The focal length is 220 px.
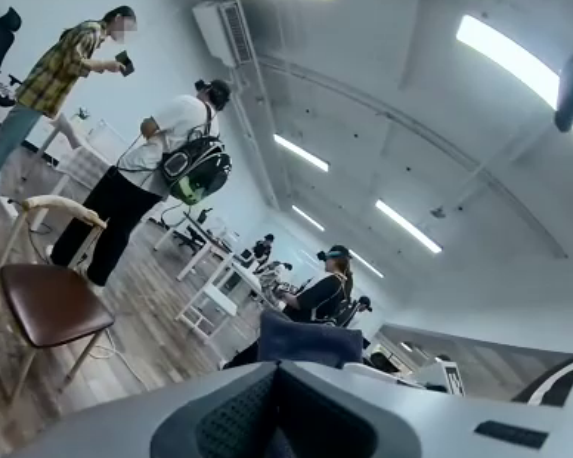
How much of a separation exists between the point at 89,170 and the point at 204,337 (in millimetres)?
1755

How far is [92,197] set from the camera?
1083 mm

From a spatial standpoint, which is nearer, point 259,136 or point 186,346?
point 186,346

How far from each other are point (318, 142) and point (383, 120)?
1.639m

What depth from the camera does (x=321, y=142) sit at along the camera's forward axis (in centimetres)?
439.6

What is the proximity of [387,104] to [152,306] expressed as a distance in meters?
3.522

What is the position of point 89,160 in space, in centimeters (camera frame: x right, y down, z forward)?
(-136.1, -52.7, 122.7)

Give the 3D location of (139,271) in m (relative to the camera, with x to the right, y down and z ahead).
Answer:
(-1.606, 0.427, 2.116)

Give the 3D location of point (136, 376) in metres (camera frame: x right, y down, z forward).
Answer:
(-0.861, 0.822, 0.946)

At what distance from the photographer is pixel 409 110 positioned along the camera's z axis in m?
2.440

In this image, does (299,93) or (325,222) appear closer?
(299,93)

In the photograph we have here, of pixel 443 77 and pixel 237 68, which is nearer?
pixel 443 77

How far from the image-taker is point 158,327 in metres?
1.552

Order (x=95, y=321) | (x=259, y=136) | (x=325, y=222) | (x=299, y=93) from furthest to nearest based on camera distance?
(x=325, y=222) > (x=259, y=136) > (x=299, y=93) > (x=95, y=321)

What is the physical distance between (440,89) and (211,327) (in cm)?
363.7

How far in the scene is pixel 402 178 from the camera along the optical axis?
138.04 inches

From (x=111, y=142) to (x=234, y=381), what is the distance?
2107mm

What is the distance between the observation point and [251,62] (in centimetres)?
312.1

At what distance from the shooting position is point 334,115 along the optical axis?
11.844ft

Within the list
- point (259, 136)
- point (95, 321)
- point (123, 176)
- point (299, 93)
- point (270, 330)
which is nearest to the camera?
point (270, 330)

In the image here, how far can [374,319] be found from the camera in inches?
188.24

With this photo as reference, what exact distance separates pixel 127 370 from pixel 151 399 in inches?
55.81

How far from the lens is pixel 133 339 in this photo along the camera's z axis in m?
1.200
